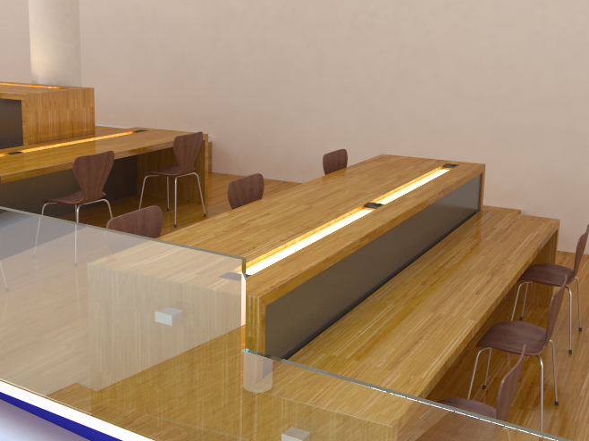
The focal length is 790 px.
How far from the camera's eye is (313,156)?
25.2 ft

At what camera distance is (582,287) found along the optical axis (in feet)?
19.2

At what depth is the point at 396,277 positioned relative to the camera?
401 centimetres

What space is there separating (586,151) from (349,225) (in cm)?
356

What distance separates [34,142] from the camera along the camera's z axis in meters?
5.96

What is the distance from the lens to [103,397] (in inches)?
121

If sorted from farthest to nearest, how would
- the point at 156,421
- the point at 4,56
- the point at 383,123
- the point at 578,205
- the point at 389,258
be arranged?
1. the point at 4,56
2. the point at 383,123
3. the point at 578,205
4. the point at 389,258
5. the point at 156,421

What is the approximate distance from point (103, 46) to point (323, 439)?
688cm

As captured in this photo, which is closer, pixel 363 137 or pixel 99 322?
pixel 99 322

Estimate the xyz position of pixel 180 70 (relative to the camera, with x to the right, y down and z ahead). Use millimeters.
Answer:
(-1191, -1558, 8159)

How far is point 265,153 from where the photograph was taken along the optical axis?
7.90 m

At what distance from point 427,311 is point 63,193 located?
3.68 metres

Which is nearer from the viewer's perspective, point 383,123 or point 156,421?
point 156,421

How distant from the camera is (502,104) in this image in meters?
6.75

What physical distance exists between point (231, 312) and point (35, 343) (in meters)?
1.05

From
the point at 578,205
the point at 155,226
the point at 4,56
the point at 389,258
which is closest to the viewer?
the point at 155,226

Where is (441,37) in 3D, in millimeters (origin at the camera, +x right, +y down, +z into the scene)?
(1275, -1591, 6868)

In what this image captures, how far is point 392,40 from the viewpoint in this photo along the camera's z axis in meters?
7.07

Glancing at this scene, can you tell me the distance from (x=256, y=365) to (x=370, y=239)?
3.85 ft

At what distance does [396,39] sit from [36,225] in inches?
185

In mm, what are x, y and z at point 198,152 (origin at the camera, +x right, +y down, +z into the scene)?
(-814, -582, 6703)

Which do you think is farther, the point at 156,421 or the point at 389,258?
the point at 389,258

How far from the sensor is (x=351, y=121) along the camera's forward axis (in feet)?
24.3
